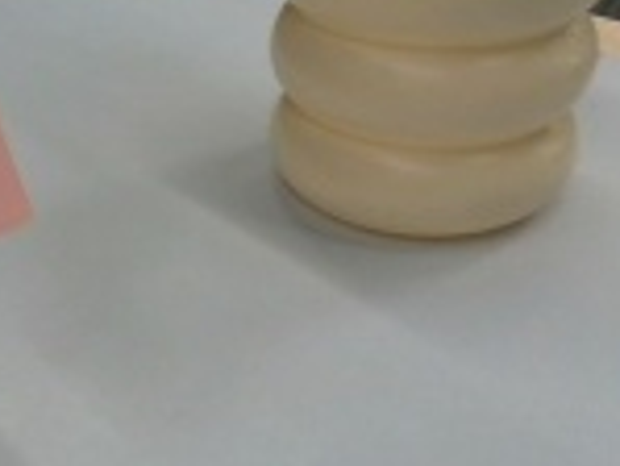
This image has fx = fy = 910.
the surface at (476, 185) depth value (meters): 0.292
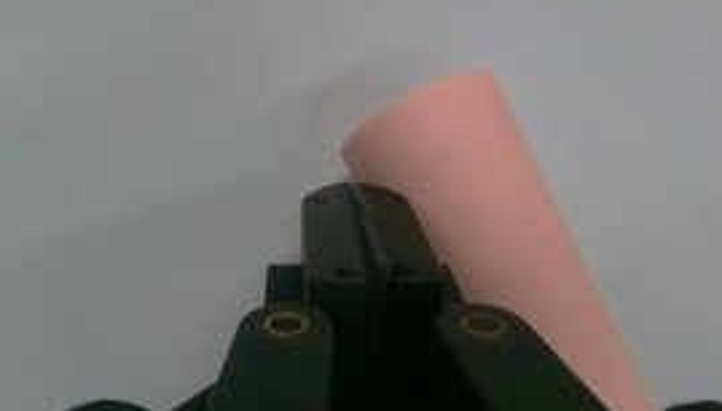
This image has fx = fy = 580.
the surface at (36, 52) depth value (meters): 0.129
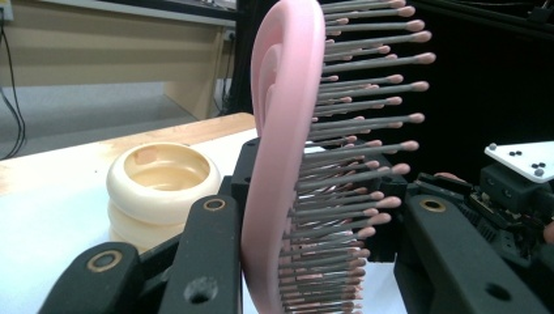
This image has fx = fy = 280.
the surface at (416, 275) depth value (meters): 0.076
